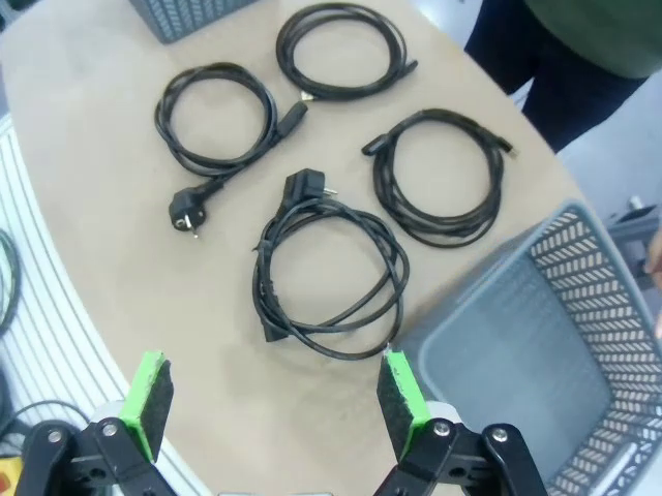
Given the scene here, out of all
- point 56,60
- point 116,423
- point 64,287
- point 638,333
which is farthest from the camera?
point 56,60

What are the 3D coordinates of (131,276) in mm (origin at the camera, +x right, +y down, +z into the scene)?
(-215, 20, 368)

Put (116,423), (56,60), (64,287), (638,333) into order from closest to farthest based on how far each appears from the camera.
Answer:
(116,423) → (638,333) → (64,287) → (56,60)

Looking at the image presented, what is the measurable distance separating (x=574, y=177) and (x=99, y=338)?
68.85 inches

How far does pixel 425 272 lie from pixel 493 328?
10.1cm

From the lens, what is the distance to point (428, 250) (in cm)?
40.4

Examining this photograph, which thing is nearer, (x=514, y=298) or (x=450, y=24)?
(x=514, y=298)

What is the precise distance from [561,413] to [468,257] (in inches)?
9.21

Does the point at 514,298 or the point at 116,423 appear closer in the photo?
the point at 116,423

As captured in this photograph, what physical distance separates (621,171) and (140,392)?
206.7cm

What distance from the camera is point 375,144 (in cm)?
39.8

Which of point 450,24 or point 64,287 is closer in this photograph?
point 64,287

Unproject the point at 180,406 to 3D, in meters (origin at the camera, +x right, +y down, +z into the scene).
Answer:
(-0.156, 0.154, 0.348)

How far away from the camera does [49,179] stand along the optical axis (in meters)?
0.379

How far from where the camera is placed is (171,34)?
412mm

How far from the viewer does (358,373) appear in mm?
372

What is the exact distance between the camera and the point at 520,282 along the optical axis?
0.400 metres

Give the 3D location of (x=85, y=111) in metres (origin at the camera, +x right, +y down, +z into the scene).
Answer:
(-0.328, -0.195, 0.400)

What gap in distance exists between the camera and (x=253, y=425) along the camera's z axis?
352 millimetres

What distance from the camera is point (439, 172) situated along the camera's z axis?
0.424 m

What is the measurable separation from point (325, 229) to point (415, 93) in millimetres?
219

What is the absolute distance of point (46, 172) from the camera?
38.0 cm

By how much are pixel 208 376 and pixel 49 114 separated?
16.67 inches
